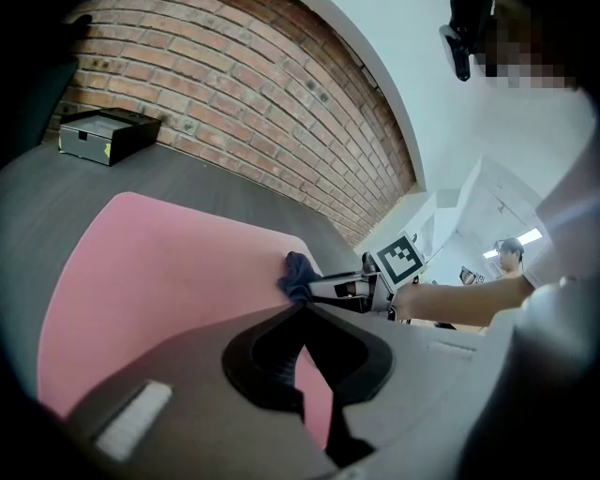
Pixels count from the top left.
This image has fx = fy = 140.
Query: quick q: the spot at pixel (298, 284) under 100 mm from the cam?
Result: No.
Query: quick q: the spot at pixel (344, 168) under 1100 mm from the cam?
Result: Yes.
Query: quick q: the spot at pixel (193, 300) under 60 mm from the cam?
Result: No.
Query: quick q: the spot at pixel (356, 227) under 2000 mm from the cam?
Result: Yes.
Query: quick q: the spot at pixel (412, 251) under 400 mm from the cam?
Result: Yes.
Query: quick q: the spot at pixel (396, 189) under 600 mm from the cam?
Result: No.
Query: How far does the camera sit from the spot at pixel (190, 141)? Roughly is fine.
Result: Around 357 mm.
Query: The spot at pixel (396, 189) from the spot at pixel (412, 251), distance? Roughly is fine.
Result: Around 1107 mm.
